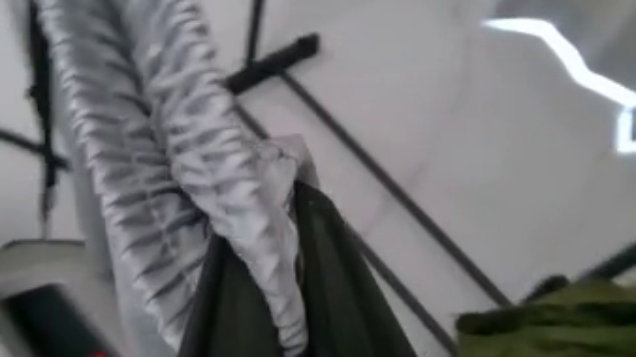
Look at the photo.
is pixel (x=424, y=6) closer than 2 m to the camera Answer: yes
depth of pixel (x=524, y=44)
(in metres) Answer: The z-distance from the camera to pixel (x=524, y=44) is 1.54 m.
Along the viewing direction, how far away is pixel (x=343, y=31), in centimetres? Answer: Pixel (x=343, y=31) appears at a camera distance of 147 cm.
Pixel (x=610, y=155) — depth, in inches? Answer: The estimated depth of pixel (x=610, y=155) from the camera is 56 in.
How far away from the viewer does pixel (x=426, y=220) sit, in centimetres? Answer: Looking through the camera, pixel (x=426, y=220) is about 123 cm away.
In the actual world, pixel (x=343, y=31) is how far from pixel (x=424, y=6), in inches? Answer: Pixel (x=343, y=31) and pixel (x=424, y=6) sit about 9 in from each other.
